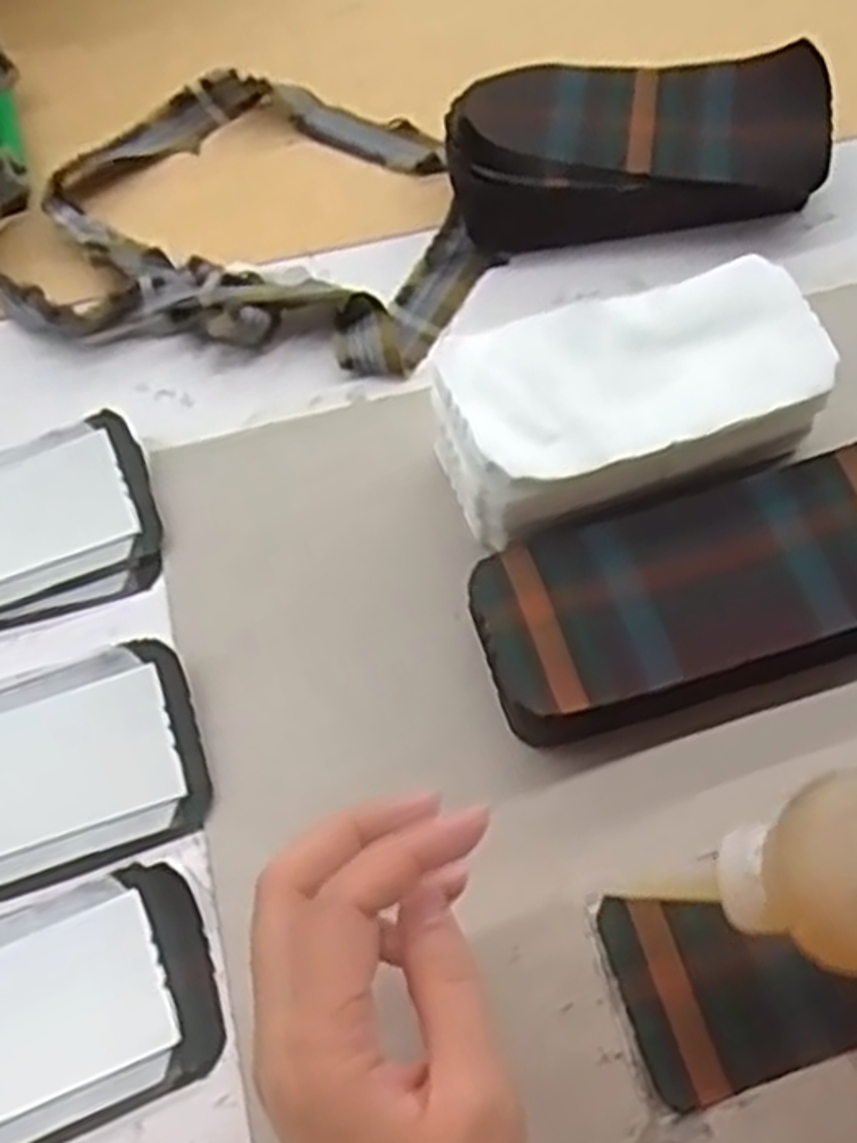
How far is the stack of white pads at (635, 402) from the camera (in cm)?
43.9
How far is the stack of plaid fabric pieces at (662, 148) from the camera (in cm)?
52.1
